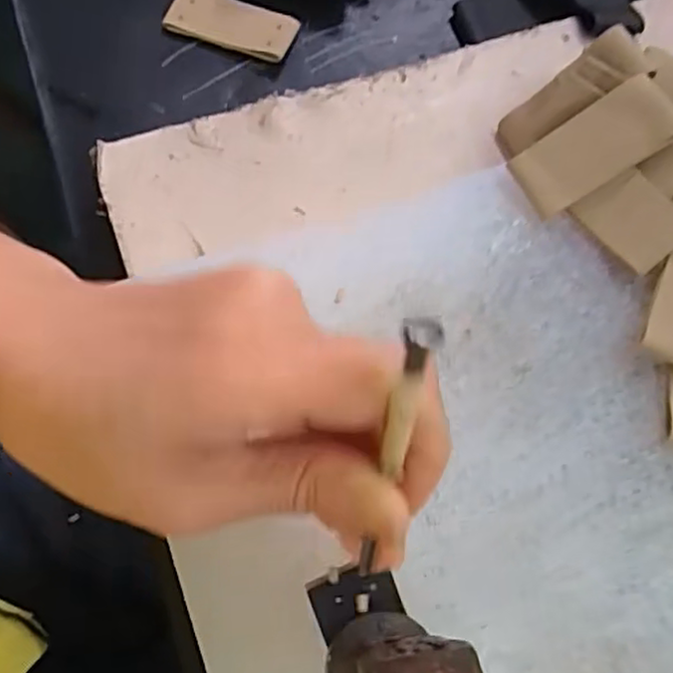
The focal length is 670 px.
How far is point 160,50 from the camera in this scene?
33.1 centimetres

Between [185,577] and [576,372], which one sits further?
[576,372]

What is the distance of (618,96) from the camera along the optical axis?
250 mm

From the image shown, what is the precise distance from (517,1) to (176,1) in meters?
0.172

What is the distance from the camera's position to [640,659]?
213 mm

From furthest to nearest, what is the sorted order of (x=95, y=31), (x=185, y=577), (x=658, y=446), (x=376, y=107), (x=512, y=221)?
(x=95, y=31)
(x=376, y=107)
(x=512, y=221)
(x=658, y=446)
(x=185, y=577)

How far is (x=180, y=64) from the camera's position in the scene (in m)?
0.330

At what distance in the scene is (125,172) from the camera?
0.279 m

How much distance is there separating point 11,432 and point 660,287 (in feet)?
0.725

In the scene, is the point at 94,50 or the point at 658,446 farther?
the point at 94,50

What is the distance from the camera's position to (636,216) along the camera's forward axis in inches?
9.95

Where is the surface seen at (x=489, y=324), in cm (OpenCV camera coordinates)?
(5.7, -0.5, 24.6)

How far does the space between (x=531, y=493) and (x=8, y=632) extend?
23.8 cm

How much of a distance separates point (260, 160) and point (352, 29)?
10.8cm

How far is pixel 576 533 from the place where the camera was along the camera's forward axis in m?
0.225

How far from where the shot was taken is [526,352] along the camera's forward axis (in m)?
0.244

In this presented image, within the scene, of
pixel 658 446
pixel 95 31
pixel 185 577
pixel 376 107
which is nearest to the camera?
pixel 185 577

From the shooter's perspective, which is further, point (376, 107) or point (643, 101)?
point (376, 107)

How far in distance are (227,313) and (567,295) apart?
0.154 metres

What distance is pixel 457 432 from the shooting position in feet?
0.768

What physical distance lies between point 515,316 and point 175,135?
0.528 feet

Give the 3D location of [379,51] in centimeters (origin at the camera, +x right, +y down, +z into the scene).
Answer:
(2.2, -14.6, 34.4)

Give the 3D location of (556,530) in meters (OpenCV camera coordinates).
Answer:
(0.075, 0.066, 0.225)
